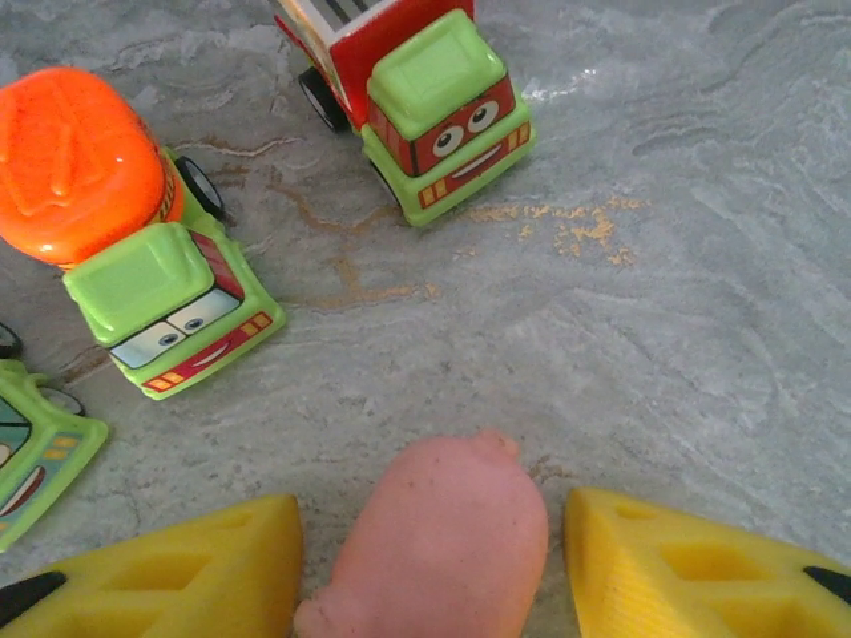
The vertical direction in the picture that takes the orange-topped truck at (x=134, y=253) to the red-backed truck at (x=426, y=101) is up.
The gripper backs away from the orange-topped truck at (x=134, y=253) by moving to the right.
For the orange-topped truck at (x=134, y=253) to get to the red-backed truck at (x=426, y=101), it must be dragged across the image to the right.
